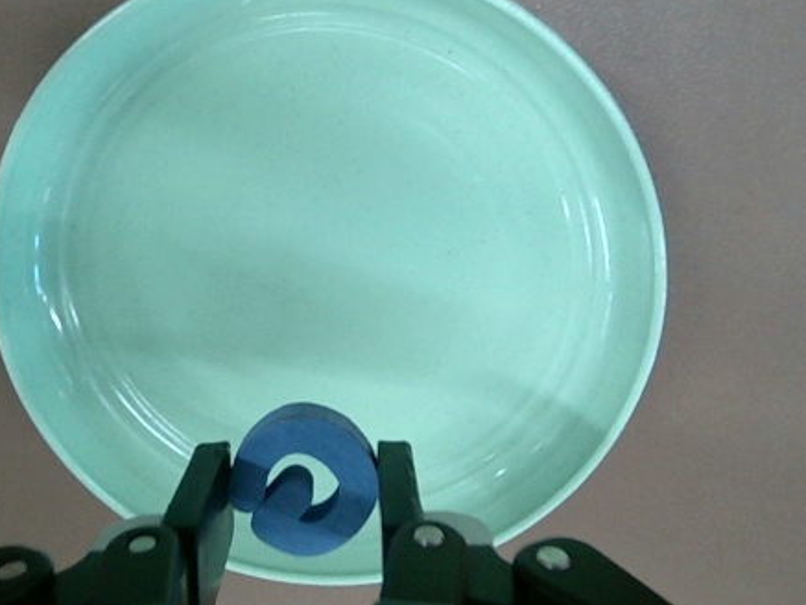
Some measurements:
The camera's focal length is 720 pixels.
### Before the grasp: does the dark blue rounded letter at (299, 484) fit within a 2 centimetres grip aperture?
nope

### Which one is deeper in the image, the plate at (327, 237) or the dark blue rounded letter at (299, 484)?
plate

